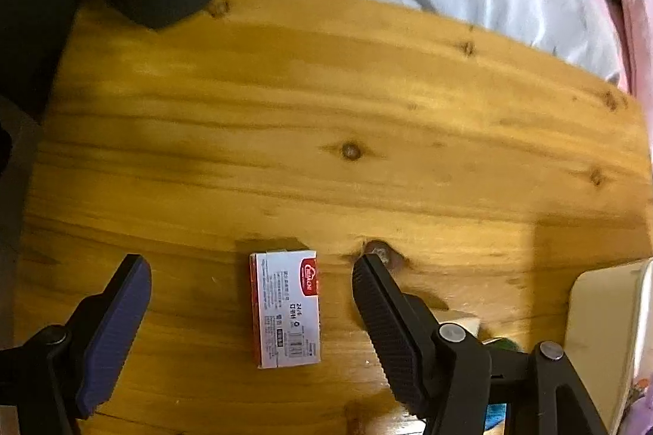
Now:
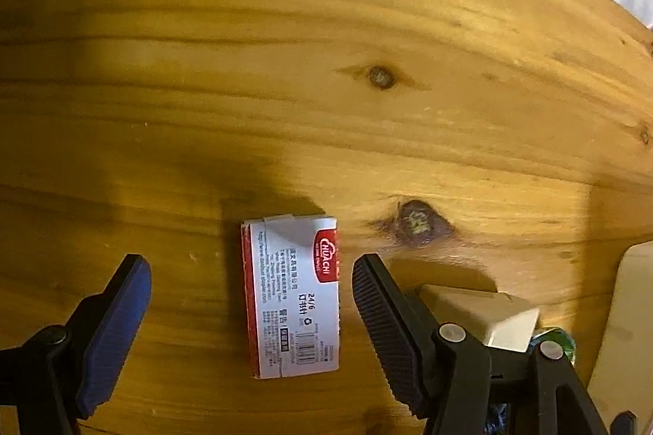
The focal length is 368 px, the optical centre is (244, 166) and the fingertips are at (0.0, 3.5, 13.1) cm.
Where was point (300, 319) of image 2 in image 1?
[291, 322]
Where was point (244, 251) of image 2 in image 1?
[252, 274]
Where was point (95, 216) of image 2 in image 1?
[138, 248]
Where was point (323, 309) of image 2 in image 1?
[308, 315]
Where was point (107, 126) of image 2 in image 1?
[147, 183]
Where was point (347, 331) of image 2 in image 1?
[326, 334]
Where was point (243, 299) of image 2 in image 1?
[250, 309]
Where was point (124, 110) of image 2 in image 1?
[161, 172]
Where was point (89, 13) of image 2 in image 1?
[136, 98]
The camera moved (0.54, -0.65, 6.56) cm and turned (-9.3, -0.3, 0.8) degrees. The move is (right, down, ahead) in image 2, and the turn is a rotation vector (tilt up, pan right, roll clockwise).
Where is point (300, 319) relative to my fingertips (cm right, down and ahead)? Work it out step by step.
In image 1: (291, 322)
Lens distortion: small
Corrected for the turn = (291, 322) rotated by (9.3, 0.3, -0.8) degrees = (292, 255)
Disparity in y = 255 - 319 = -64 px
Pixels from centre = 255 - 166 = 89 px
Depth = (focal length · move down - pixels from centre · move ahead) / disparity = (368 · (-0.65) - 89 · 6.56) / (-64) = (-239.2 - 583.84) / (-64) = -823.04 / (-64) = 12.9 cm
Right of the camera ≈ 2.1 cm
Down from the camera ≈ 5.8 cm
From the fingertips = (right, down, depth) - fingertips = (2.1, 5.8, 12.9) - (0.0, 3.5, 13.1) = (2.1, 2.3, -0.2) cm
Between the fingers? no
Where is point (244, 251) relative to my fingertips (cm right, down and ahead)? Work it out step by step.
In image 1: (252, 274)
Lens distortion: small
Corrected for the turn = (252, 274) rotated by (9.3, 0.3, -0.8) degrees = (255, 211)
Disparity in y = 211 - 251 = -40 px
Pixels from centre = 211 - 166 = 45 px
Depth = (focal length · move down - pixels from centre · move ahead) / disparity = (368 · (-0.65) - 45 · 6.56) / (-40) = (-239.2 - 295.2) / (-40) = -534.4 / (-40) = 13.4 cm
Right of the camera = (x - centre x) · depth / focal length = (244 - 244) · 13.4 / 368 = 0.0 cm
Down from the camera = (y - centre y) · depth / focal length = (251 - 166) · 13.4 / 368 = 3.1 cm
From the fingertips = (right, down, depth) - fingertips = (0.0, 3.1, 13.4) - (0.0, 3.5, 13.1) = (0.0, -0.4, 0.3) cm
Between the fingers? yes
